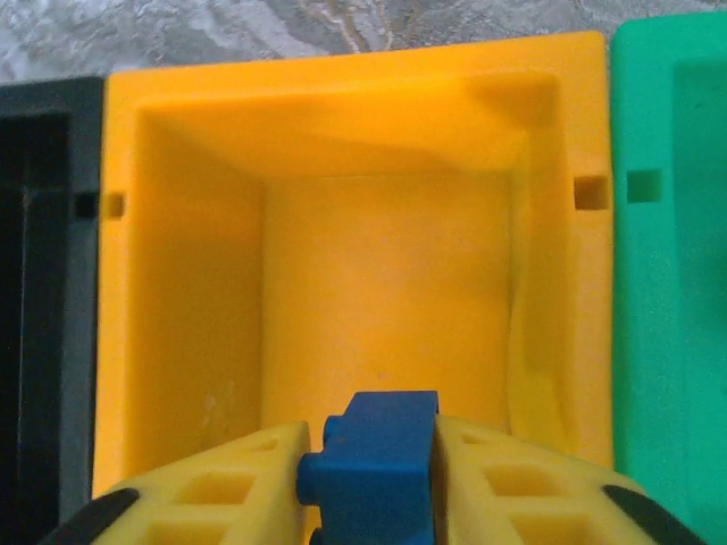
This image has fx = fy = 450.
**Question:** gripper to the green bin located at (670, 285) move?? left right up down fwd back
A: left: 5.9 centimetres, then down: 3.3 centimetres, then forward: 0.8 centimetres
B: right: 5.9 centimetres, then up: 3.3 centimetres, then forward: 0.8 centimetres
C: left: 5.9 centimetres, then up: 3.3 centimetres, then forward: 0.8 centimetres
D: right: 5.9 centimetres, then down: 3.3 centimetres, then forward: 0.8 centimetres
**Answer:** B

**Question:** How far do the arm's fingertips sit from the yellow-orange bin located at (386, 274)?
A: 5.0 centimetres
B: 15.3 centimetres
C: 8.8 centimetres
**Answer:** C

**Question:** Give the lateral move that would center the gripper on the blue brick located at (381, 436). Answer in centimeters.
**Answer:** Right: 0.2 centimetres

